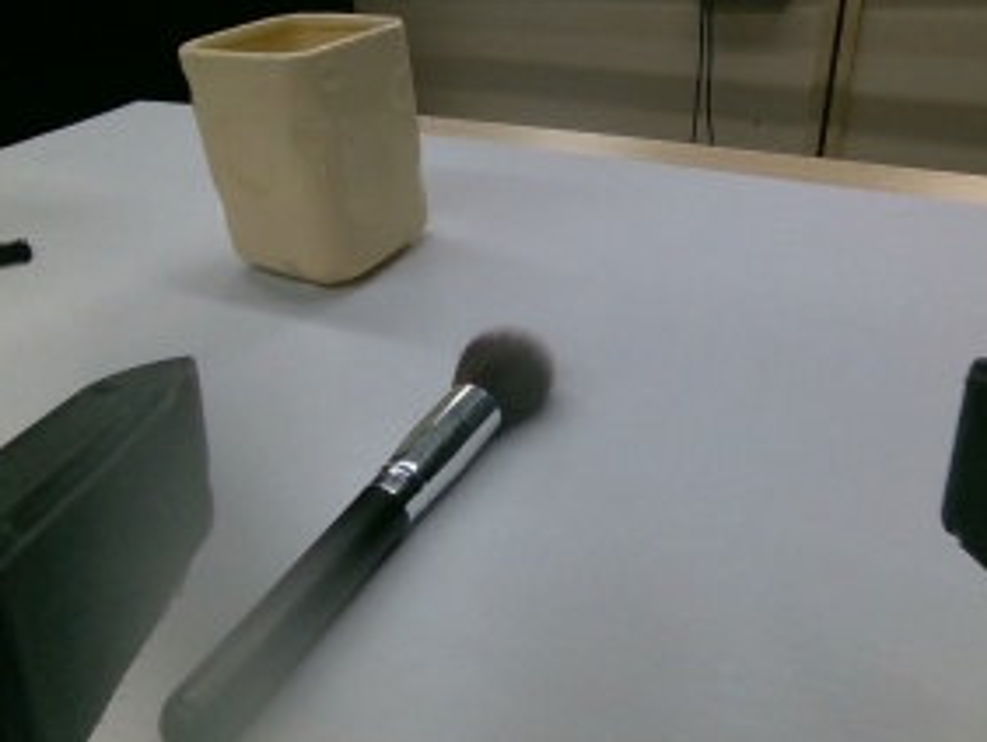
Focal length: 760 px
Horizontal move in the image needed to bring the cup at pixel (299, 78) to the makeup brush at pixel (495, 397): right.
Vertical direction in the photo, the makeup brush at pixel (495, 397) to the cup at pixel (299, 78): up.
